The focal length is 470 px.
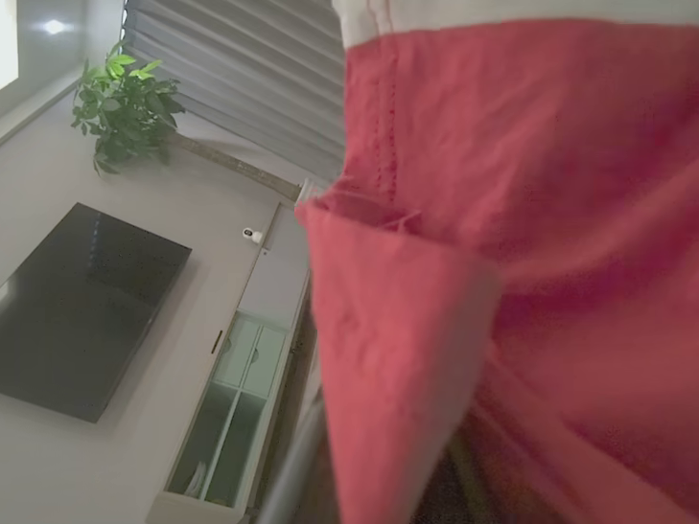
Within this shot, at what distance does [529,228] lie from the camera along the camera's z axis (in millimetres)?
115

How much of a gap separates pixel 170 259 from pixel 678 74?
3.075 m

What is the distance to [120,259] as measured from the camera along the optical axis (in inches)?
111.21

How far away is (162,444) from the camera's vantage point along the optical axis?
2.301m

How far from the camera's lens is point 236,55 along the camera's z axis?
149.75 inches

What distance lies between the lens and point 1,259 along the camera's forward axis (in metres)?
2.617

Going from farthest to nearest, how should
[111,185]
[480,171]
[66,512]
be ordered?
[111,185] > [66,512] > [480,171]

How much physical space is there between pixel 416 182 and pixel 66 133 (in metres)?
3.905

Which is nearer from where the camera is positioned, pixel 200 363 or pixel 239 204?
pixel 200 363

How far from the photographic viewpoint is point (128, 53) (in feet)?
12.891

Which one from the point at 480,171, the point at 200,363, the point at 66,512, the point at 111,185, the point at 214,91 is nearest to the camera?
the point at 480,171

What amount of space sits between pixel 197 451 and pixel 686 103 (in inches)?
88.88

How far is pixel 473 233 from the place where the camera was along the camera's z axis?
0.381 feet

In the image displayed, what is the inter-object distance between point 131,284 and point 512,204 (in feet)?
9.589

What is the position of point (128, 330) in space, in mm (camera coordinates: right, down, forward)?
(-1169, 363, 2558)

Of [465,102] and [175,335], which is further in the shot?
[175,335]

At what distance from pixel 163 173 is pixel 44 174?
720 millimetres

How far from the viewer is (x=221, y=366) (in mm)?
2366

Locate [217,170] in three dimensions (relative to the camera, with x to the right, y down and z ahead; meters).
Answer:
(-1.015, -0.699, 3.752)

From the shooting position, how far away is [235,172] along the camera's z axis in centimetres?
375.7

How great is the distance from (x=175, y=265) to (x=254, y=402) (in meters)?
1.089

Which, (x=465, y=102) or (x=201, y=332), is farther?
(x=201, y=332)

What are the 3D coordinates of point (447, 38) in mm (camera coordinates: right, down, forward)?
(26, -59, 125)
